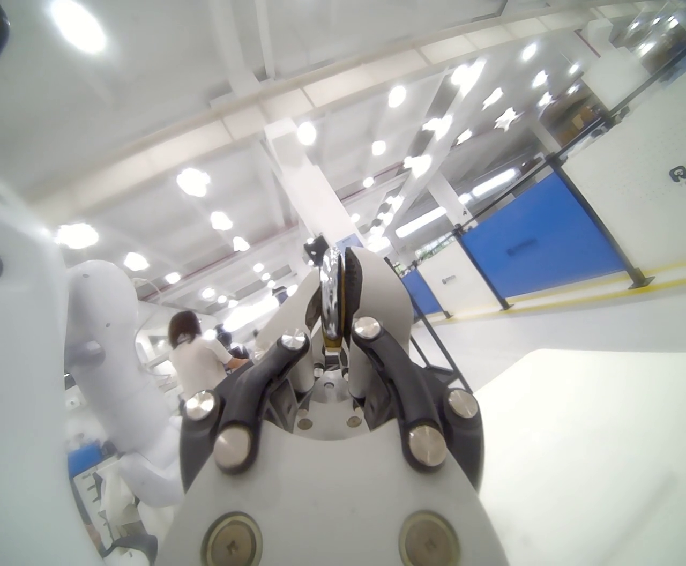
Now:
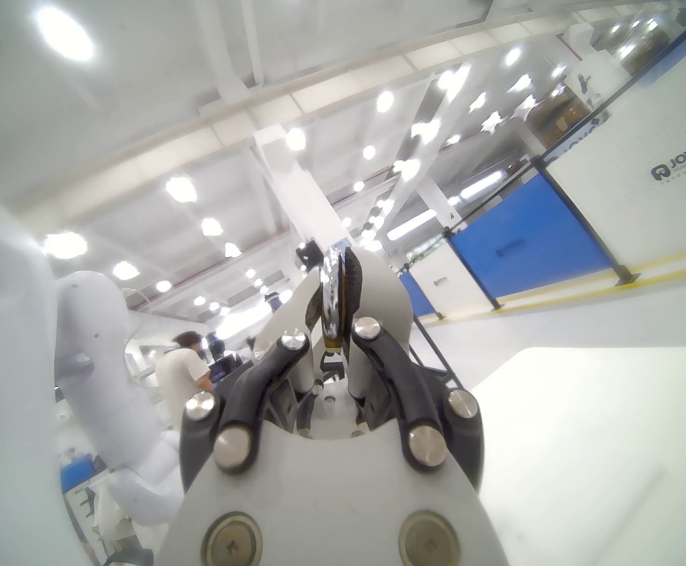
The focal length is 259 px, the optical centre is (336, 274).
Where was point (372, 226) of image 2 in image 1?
[381, 222]
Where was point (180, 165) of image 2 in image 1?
[191, 159]
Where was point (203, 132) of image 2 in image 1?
[214, 125]
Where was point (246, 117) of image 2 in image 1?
[257, 110]
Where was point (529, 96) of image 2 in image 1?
[545, 93]
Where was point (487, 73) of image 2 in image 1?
[502, 69]
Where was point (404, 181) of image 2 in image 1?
[414, 178]
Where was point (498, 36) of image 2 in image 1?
[514, 30]
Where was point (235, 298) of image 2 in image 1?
[242, 291]
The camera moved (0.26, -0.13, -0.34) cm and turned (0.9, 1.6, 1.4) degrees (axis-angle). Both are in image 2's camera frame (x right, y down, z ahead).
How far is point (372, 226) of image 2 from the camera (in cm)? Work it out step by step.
Match in image 1: (381, 222)
Lens distortion: small
Without the rotation = (381, 222) rotated by (-0.9, -1.6, -1.4) degrees = (372, 225)
Shift in y = 225 - 226 = -1 px, too small to triangulate
Depth ≈ 630.3 cm
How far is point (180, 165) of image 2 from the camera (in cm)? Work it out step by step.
Match in image 1: (191, 159)
Lens distortion: small
Without the rotation = (191, 159) rotated by (-0.9, -1.6, -1.4) degrees = (180, 166)
Shift in y = 166 - 165 = 1 px, too small to triangulate
Depth ≈ 247.9 cm
